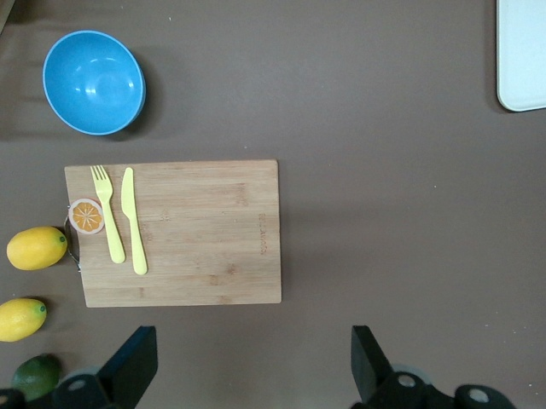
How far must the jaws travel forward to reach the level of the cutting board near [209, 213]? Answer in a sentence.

The fingertips would draw level with the cutting board near [209, 213] after a forward move of 364 millimeters.

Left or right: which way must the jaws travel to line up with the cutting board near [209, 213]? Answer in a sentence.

The side of the gripper that the cutting board near [209, 213] is on is the left.

